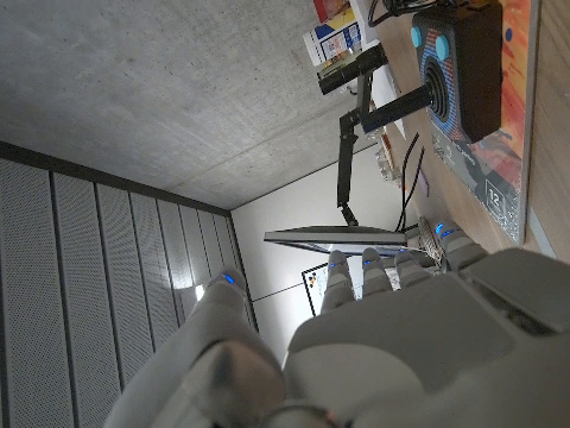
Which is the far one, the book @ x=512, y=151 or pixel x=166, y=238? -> Pixel x=166, y=238
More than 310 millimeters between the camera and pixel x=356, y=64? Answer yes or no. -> Yes
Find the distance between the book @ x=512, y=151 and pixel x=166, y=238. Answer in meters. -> 1.990 meters
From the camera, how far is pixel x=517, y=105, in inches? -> 7.2 inches
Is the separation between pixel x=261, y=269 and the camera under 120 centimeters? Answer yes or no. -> No
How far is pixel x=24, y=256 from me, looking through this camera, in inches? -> 48.7 inches
